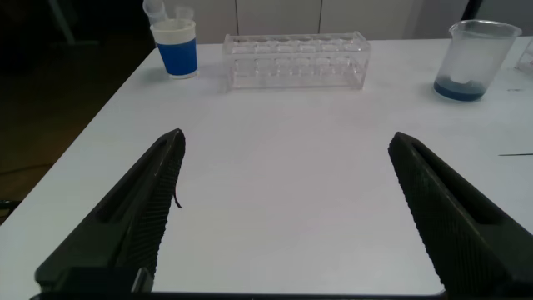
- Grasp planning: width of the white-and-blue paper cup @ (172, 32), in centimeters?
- It's about 6.3 cm across.
